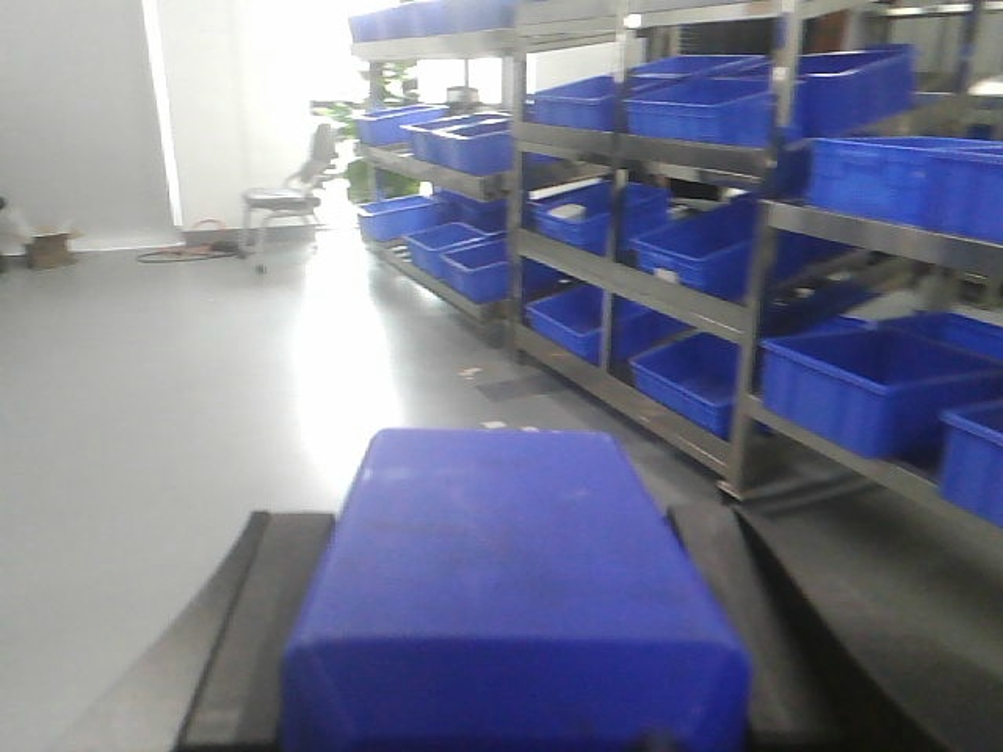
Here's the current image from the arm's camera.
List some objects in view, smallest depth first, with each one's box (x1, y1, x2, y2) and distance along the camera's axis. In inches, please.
blue plastic bin: [928, 141, 1003, 243], 56.1 in
blue plastic bin: [763, 329, 1003, 457], 59.5 in
blue plastic bin: [807, 136, 984, 227], 60.7 in
blue plastic bin: [625, 78, 801, 147], 73.4 in
blue plastic bin: [630, 201, 845, 299], 92.4 in
blue plastic bin: [630, 334, 740, 439], 95.9 in
blue plastic bin: [528, 180, 669, 255], 98.5 in
blue plastic bin: [527, 285, 686, 365], 116.3 in
blue plastic bin: [442, 240, 509, 304], 121.4 in

